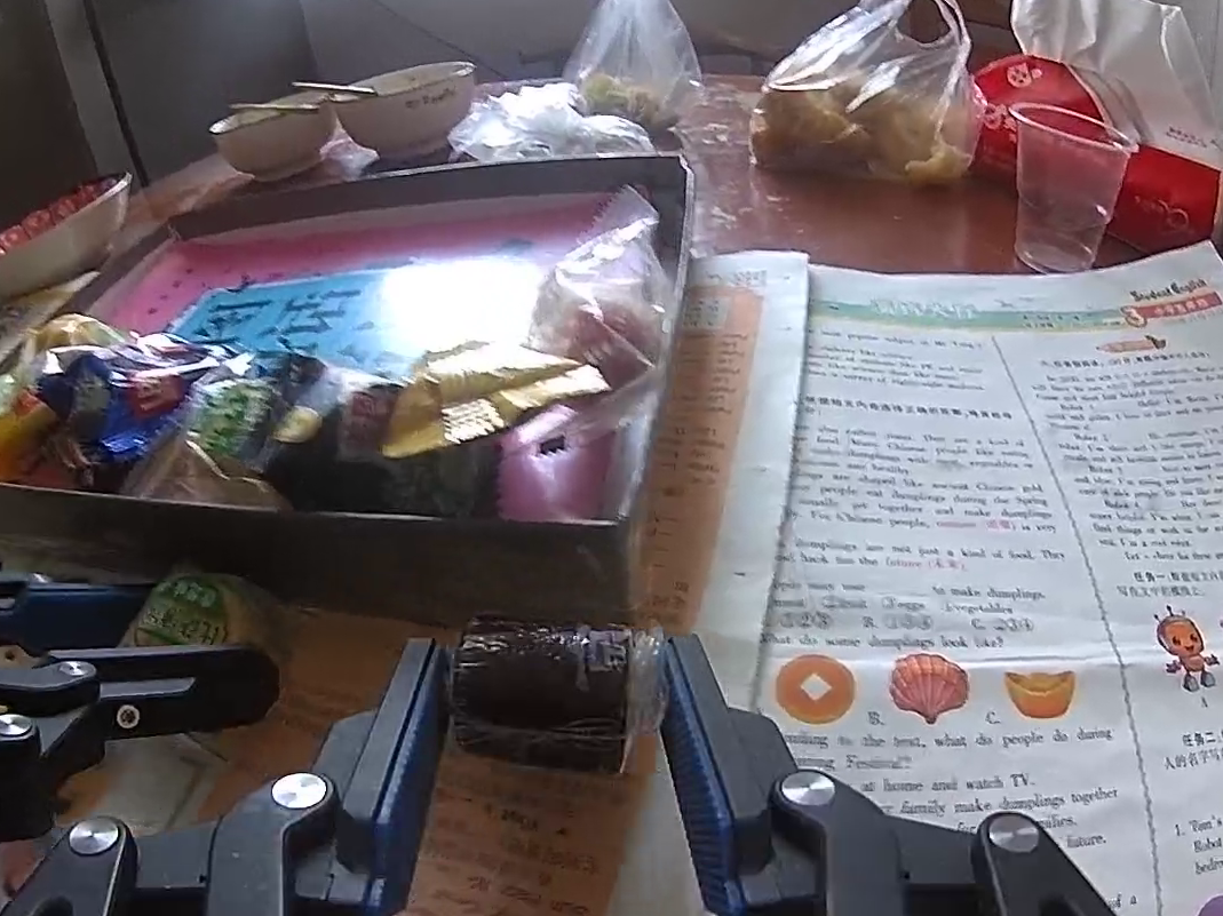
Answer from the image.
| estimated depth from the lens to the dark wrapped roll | 4.2 inches |
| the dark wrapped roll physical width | 1.2 inches |
